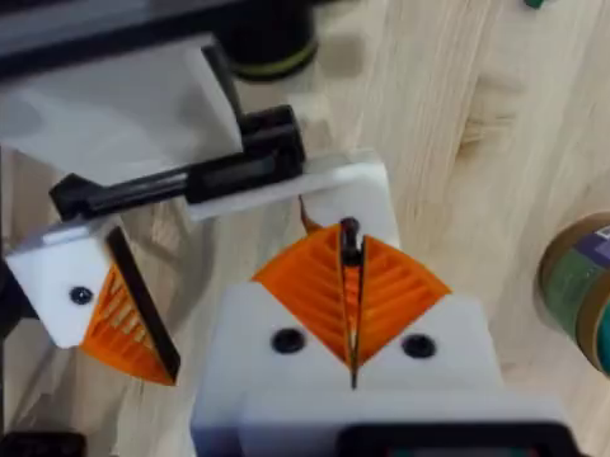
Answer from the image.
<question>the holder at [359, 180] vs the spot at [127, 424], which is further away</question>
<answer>spot at [127, 424]</answer>
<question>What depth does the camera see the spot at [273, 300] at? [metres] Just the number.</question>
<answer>0.138</answer>
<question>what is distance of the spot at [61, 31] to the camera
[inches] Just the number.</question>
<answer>2.8</answer>
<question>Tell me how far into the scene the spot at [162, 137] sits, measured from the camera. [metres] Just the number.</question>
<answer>0.154</answer>
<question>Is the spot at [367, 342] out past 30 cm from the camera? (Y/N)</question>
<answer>N</answer>
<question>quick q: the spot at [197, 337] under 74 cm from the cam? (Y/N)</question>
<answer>Y</answer>
